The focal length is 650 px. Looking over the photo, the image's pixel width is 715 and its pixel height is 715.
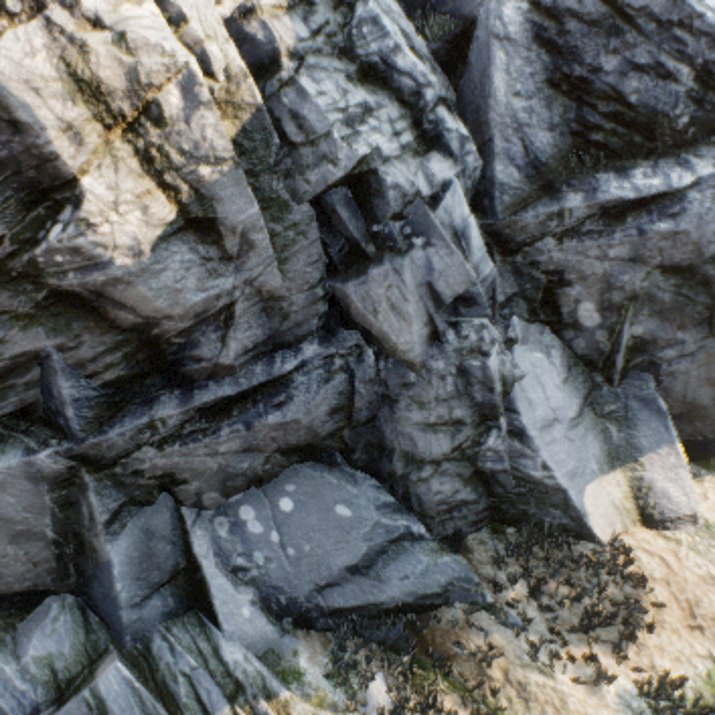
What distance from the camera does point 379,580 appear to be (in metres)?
8.47

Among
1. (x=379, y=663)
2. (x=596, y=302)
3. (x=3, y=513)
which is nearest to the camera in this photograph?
(x=3, y=513)

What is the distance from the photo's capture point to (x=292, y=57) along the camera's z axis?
23.5ft

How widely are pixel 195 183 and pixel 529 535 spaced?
252 inches

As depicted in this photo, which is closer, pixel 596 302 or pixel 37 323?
pixel 37 323

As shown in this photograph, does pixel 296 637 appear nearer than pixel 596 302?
Yes

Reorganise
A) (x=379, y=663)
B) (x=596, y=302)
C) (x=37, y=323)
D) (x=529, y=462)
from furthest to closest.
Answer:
(x=596, y=302)
(x=529, y=462)
(x=379, y=663)
(x=37, y=323)

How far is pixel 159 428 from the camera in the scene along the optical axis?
296 inches

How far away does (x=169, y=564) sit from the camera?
8.13 meters

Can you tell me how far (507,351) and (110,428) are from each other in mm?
5381

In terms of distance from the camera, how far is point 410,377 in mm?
8420

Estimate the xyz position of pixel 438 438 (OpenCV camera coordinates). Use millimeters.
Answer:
(1038, 1090, 8562)

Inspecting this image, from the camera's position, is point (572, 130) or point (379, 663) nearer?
point (379, 663)

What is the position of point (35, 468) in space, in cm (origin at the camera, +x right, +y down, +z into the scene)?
(-369, 128, 711)

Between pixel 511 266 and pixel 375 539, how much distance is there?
4251 millimetres

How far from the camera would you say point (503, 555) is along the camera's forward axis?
353 inches

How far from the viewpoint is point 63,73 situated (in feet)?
18.8

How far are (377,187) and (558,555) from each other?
5579 mm

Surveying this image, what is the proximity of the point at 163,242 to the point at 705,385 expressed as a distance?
27.7 ft

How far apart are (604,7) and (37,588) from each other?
35.5ft

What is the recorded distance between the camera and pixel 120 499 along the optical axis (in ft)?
25.5

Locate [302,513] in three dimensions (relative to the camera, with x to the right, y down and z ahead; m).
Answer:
(-0.75, 2.11, 8.54)

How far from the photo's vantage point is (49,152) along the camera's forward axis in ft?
19.0
